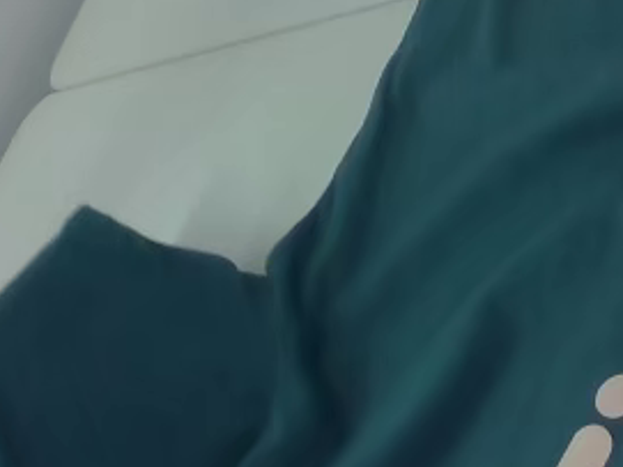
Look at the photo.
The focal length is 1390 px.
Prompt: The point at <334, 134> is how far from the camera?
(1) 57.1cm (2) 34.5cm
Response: 1

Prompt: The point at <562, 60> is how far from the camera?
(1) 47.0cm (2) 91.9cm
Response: 1

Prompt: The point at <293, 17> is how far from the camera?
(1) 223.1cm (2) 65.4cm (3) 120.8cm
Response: 2

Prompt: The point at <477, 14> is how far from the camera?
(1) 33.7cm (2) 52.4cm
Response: 2

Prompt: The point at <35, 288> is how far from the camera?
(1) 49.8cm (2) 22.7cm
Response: 1

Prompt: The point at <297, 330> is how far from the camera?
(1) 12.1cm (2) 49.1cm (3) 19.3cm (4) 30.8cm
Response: 2

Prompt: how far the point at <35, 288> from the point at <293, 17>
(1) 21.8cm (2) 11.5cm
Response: 1

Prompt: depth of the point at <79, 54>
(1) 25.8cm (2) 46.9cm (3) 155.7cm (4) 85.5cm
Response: 4

